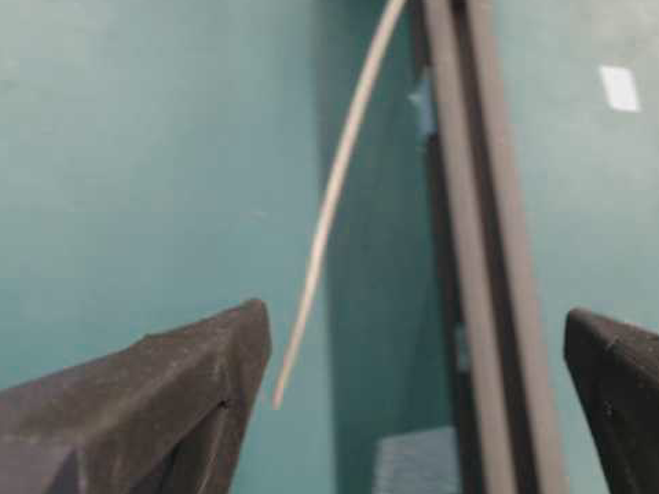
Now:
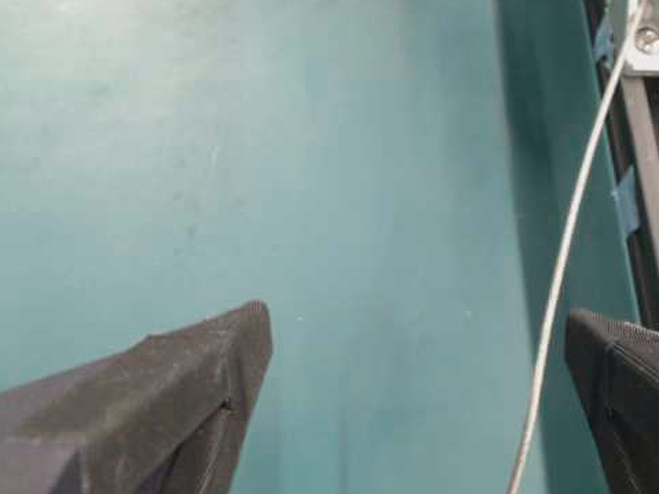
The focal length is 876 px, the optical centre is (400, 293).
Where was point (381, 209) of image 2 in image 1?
[170, 102]
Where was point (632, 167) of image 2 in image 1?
[427, 67]
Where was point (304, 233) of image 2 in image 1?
[83, 122]
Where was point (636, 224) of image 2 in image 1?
[429, 128]
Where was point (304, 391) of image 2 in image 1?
[72, 288]
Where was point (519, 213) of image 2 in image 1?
[318, 115]
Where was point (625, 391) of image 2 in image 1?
on the gripper
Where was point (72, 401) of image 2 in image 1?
on the gripper
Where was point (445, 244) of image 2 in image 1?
[237, 142]
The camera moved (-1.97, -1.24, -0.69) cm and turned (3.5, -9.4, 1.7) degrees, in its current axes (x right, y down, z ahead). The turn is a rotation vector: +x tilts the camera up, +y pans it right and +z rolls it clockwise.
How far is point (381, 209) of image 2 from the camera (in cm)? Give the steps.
Same point in image 1: (170, 102)
Lens distortion: small
Without the rotation = (170, 102) rotated by (-3.5, 9.4, -1.7) degrees = (316, 167)
Shift in x = 316 − 381 = -65 px
Pixels from centre = 316 − 400 = -84 px
Depth = (focal length × move right − pixels from centre × move ahead) / shift = (876 × (-1.97) − (-84) × (-0.69)) / (-65) = (-1725.72 − 57.96) / (-65) = -1783.68 / (-65) = 27.4 cm
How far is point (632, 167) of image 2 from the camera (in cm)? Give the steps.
Same point in image 1: (427, 67)
Lens distortion: small
Without the rotation = (427, 67) rotated by (-3.5, 9.4, -1.7) degrees = (565, 117)
Shift in x = 565 − 632 = -67 px
Pixels from centre = 565 − 400 = 165 px
Depth = (focal length × move right − pixels from centre × move ahead) / shift = (876 × (-1.97) − 165 × (-0.69)) / (-67) = (-1725.72 − (-113.85)) / (-67) = -1611.87 / (-67) = 24.1 cm
